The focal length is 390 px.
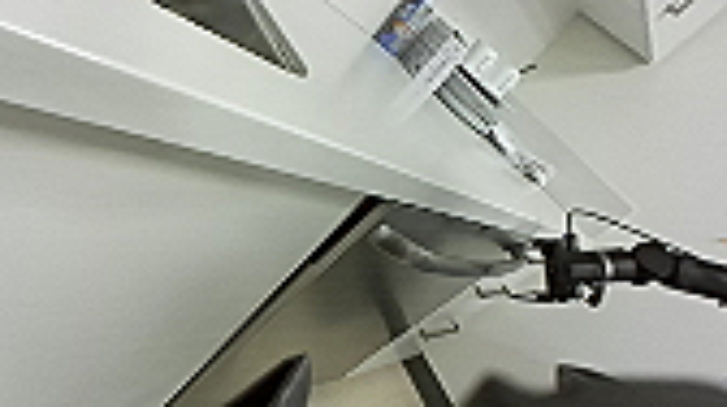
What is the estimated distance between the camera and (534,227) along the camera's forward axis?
0.78 meters

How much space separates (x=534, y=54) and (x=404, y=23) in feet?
2.25

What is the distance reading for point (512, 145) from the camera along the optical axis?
1.19 metres

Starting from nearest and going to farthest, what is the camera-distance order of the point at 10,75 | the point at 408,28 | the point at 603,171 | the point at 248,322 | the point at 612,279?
the point at 10,75 → the point at 248,322 → the point at 612,279 → the point at 408,28 → the point at 603,171

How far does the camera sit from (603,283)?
737mm

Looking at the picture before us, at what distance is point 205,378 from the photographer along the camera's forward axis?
0.67 m

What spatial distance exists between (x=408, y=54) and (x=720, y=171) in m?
1.00

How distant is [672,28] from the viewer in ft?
3.67

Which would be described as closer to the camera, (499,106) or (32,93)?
(32,93)

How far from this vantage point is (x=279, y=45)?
467 mm

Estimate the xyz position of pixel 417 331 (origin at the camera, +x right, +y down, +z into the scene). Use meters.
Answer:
(0.175, 0.411, 1.262)

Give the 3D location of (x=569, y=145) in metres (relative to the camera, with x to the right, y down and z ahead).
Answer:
(0.722, -0.206, 1.376)

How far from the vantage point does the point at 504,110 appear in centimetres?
142.9

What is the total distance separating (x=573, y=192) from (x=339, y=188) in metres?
1.17

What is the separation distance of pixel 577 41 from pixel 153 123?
1.54 m

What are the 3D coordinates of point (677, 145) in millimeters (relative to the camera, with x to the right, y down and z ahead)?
(979, -183, 1221)

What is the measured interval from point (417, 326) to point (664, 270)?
68.2cm

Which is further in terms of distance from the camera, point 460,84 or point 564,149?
point 564,149

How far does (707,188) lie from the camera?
3.872ft

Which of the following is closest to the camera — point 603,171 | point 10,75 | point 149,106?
point 10,75

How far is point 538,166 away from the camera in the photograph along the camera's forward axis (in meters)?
1.27

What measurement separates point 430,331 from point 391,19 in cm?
97.0

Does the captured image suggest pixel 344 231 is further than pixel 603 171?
No
